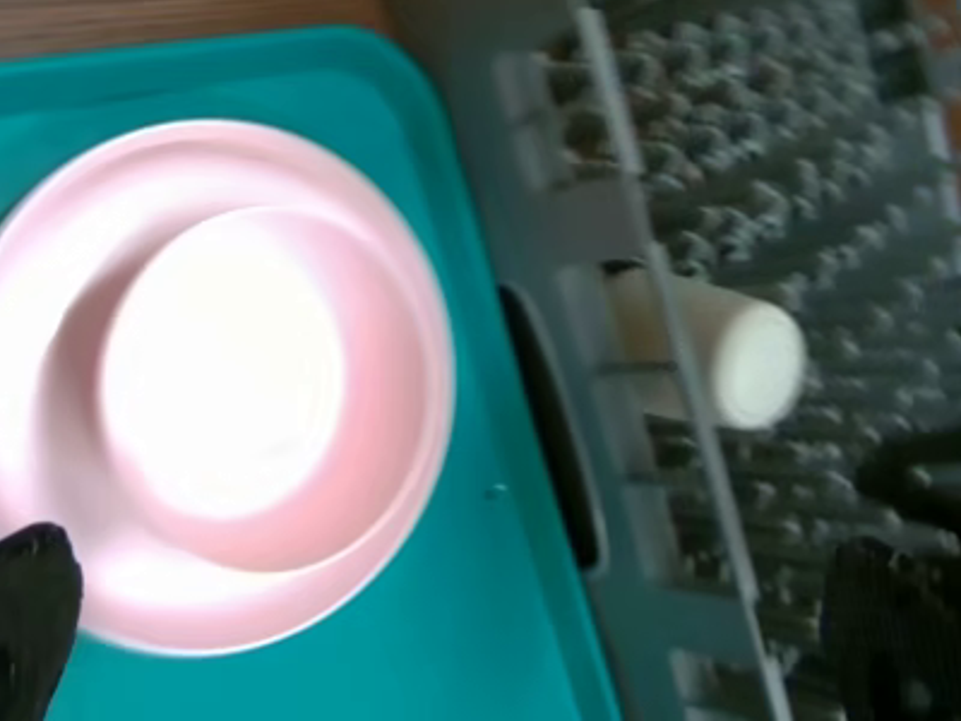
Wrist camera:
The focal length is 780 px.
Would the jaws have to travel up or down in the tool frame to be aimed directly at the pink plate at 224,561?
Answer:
down
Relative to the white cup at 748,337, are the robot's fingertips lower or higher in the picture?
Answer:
lower
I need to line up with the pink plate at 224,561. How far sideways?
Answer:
left 7.7cm
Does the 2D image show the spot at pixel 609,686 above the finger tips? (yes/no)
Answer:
no
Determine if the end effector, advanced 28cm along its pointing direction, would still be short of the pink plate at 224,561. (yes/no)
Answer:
no
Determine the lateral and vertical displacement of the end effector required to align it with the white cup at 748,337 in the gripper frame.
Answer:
right 12.7cm; down 9.3cm
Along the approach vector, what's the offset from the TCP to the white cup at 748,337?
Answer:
22.2cm
